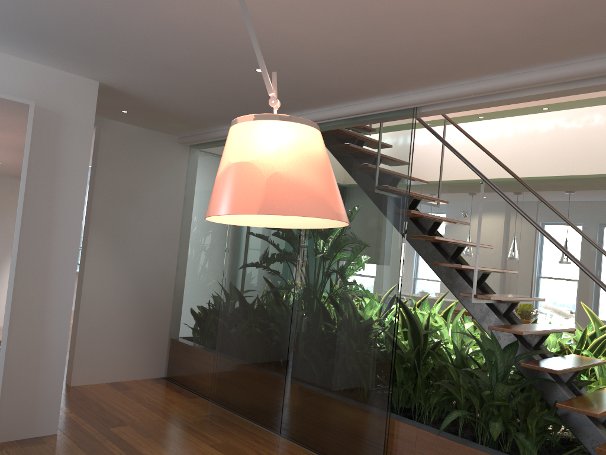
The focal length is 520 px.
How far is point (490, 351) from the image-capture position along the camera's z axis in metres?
3.47

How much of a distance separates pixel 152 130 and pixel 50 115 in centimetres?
164

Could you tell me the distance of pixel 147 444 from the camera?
3.41 m

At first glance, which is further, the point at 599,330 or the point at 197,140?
the point at 197,140

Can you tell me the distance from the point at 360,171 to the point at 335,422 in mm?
1652

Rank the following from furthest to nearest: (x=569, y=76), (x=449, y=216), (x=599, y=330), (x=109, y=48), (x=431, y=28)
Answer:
(x=449, y=216)
(x=599, y=330)
(x=109, y=48)
(x=569, y=76)
(x=431, y=28)

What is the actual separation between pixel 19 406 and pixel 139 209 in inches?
82.1

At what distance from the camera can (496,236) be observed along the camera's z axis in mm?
5360

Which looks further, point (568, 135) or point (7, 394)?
point (568, 135)

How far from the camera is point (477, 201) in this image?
219 inches

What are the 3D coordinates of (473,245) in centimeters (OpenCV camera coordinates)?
(118, 13, 365)

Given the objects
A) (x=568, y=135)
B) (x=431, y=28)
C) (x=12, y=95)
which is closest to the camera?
(x=431, y=28)

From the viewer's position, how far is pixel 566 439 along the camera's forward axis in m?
3.24

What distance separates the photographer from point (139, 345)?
4932 mm

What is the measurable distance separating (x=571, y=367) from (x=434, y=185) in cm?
334

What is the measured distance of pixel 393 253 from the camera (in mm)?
3232

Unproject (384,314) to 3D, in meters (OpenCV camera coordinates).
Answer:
(0.50, 0.54, 3.23)

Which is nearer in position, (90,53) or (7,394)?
(90,53)

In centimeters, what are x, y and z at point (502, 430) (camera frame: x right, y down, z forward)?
(109, 111, 286)

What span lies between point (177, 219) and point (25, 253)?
1977 mm

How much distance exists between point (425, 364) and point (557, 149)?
2572 millimetres

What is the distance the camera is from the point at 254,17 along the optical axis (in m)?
2.34

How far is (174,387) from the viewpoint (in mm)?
4784
